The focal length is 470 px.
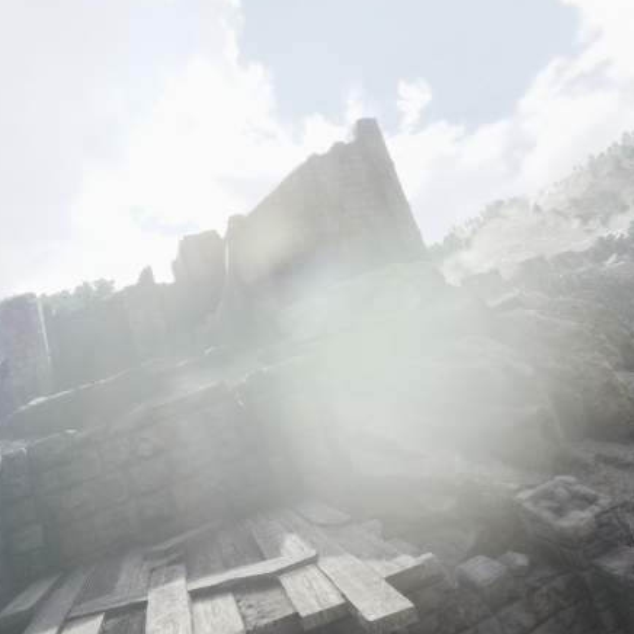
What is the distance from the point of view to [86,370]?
2338 centimetres

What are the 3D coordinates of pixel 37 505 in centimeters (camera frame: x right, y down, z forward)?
(-405, 268, 686)

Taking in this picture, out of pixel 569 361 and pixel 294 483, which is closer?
pixel 294 483

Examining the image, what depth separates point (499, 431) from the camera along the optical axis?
13971 millimetres

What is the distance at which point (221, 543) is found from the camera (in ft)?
21.1

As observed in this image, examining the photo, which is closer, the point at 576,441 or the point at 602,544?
the point at 602,544

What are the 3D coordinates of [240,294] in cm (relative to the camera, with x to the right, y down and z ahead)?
(-365, -113, 2180)

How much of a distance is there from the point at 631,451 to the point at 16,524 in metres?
17.0

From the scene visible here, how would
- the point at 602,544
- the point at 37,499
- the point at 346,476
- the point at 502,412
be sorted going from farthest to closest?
the point at 502,412 → the point at 602,544 → the point at 346,476 → the point at 37,499

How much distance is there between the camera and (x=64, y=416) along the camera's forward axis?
1512 cm

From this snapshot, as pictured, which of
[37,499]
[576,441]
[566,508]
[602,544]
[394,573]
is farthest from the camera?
[576,441]

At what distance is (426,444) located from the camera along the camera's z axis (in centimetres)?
1357

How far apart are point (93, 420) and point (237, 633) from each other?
13514 mm

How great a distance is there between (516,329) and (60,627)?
16.7 meters

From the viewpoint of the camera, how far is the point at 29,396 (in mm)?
17491

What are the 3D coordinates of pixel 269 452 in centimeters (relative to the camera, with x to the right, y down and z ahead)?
(-79, 216, 781)

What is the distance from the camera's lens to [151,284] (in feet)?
65.8

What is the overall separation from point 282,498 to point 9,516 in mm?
3888

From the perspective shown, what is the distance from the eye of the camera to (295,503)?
753 centimetres

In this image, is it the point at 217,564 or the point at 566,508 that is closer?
the point at 217,564

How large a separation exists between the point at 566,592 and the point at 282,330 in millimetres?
13200

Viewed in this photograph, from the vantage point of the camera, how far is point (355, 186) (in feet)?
84.6

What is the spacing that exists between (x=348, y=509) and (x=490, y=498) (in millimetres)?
5974
